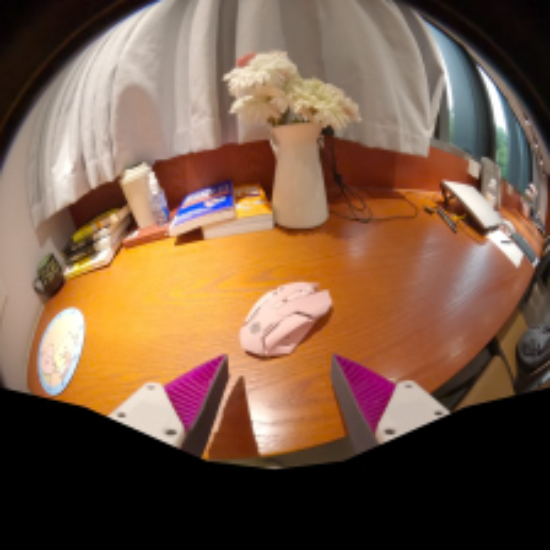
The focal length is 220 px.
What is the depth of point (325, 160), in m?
0.54
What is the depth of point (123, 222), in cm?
46.5
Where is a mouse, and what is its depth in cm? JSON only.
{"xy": [283, 315], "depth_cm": 22.9}
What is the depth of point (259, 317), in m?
0.23
